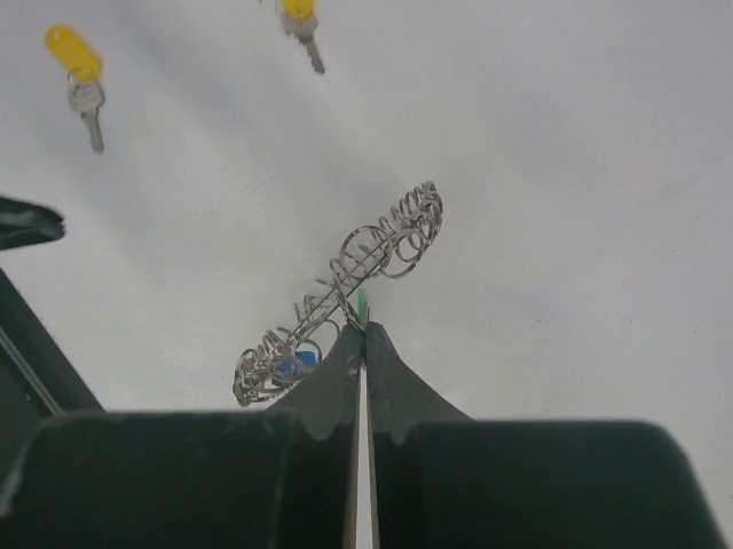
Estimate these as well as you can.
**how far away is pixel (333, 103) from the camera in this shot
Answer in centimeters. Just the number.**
33.2

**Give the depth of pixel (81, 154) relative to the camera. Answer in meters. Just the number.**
0.326

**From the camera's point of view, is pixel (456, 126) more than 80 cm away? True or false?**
False.

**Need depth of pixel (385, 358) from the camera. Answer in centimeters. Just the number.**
11.0

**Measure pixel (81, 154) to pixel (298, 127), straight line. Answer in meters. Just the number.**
0.160

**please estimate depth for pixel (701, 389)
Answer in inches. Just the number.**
13.4

